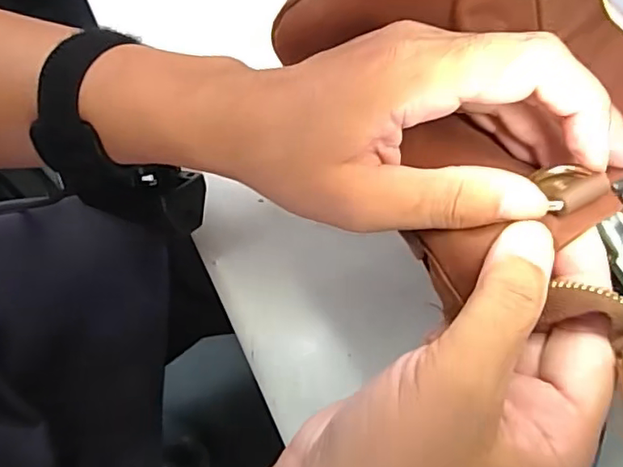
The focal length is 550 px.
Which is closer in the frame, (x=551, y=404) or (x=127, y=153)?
(x=551, y=404)

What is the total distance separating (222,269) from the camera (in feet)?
1.074

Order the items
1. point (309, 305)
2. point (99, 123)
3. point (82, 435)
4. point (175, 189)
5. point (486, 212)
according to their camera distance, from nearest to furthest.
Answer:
1. point (486, 212)
2. point (99, 123)
3. point (175, 189)
4. point (309, 305)
5. point (82, 435)

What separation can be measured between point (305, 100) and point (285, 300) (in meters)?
0.153

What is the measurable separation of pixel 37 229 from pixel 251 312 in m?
0.205

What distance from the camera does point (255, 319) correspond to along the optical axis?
1.057 feet

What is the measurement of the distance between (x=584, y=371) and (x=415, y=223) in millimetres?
74

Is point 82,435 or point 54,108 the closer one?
point 54,108

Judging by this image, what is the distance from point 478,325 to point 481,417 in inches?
1.06

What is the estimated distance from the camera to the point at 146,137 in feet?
0.791

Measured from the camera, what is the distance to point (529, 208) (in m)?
0.192

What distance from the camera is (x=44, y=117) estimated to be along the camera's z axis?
0.838 feet

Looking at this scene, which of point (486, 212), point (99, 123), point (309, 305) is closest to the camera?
point (486, 212)

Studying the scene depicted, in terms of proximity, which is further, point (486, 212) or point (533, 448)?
point (486, 212)

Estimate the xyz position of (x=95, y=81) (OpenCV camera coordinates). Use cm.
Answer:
(-9.1, -6.4, 23.6)

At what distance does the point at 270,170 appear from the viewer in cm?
21.1

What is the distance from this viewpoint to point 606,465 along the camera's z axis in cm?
30.0

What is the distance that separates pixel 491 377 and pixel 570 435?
3.5 centimetres

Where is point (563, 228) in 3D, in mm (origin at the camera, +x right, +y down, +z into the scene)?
(90, -2, 194)

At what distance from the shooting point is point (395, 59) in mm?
183

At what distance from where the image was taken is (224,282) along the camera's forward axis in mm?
327

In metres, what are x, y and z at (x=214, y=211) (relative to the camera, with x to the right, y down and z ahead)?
(-0.059, -0.014, 0.338)

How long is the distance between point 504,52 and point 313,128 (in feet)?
0.226
